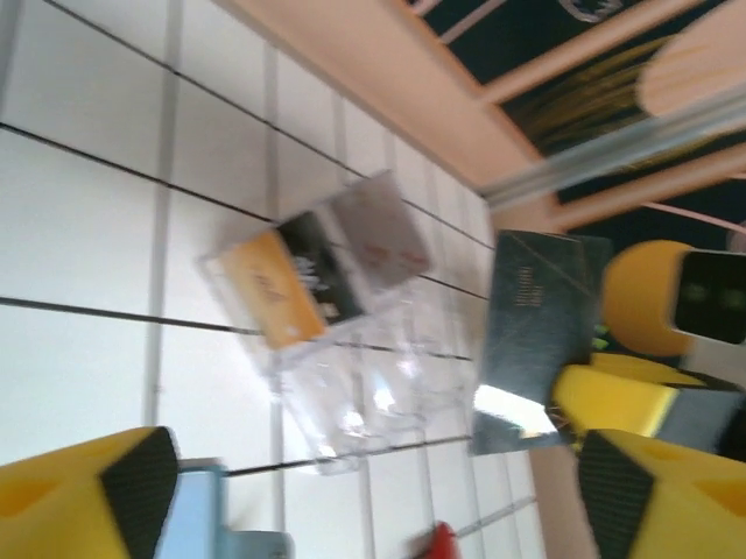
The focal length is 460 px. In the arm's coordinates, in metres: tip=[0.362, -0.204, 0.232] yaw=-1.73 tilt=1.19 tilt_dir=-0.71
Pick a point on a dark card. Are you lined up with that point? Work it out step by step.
Dark card: pixel (530, 320)
Where the gripper would land if it went straight down: (5, 480)
Offset right in the image: about 0.085 m
Offset up in the image: about 0.052 m
Image right, in the arm's axes = (cos(yaw), sin(yaw)) = (cos(-1.73), sin(-1.73)) = (-0.159, -0.987)
Image up, in the arm's axes = (-sin(yaw), cos(yaw)) = (0.987, -0.159)
Move = offset right * image right + offset up * image up = 0.085 * (-0.159, -0.987) + 0.052 * (0.987, -0.159) = (0.038, -0.092) m
Goal = tip + move = (0.362, -0.204) + (0.038, -0.092) = (0.400, -0.296) m
Length of the move = sqrt(0.038^2 + (-0.092)^2) = 0.100 m
Lined up (within 0.02 m)? 0.100 >= 0.02, so no
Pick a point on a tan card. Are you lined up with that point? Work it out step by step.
Tan card: pixel (266, 289)
Where the gripper would land if it went straight down: (5, 480)
Offset right in the image: about 0.115 m
Offset up in the image: about 0.134 m
Image right, in the arm's axes = (cos(yaw), sin(yaw)) = (cos(-1.73), sin(-1.73)) = (-0.159, -0.987)
Image up, in the arm's axes = (-sin(yaw), cos(yaw)) = (0.987, -0.159)
Move = offset right * image right + offset up * image up = 0.115 * (-0.159, -0.987) + 0.134 * (0.987, -0.159) = (0.114, -0.135) m
Goal = tip + move = (0.362, -0.204) + (0.114, -0.135) = (0.476, -0.339) m
Length of the move = sqrt(0.114^2 + (-0.135)^2) = 0.177 m
Lined up (within 0.02 m)? 0.177 >= 0.02, so no
